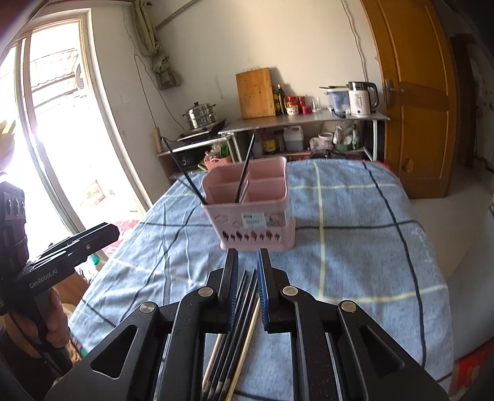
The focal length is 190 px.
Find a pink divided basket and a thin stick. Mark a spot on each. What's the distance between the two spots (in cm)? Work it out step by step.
Pink divided basket: pixel (259, 221), depth ≈ 31.5 cm
Thin stick: pixel (244, 351), depth ≈ 20.1 cm
Difference in the image plane ≈ 17.1 cm
Depth difference = 31.5 − 20.1 = 11.4 cm
Straight-line distance = √(difference in the image plane² + depth difference²) = √(17.1² + 11.4²) = 20.6 cm
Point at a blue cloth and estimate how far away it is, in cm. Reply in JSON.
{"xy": [362, 248], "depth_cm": 28.2}
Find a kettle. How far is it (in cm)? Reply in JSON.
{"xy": [359, 95], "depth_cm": 87.3}
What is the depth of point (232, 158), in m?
1.408
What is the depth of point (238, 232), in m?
0.345
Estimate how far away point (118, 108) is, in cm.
110.8
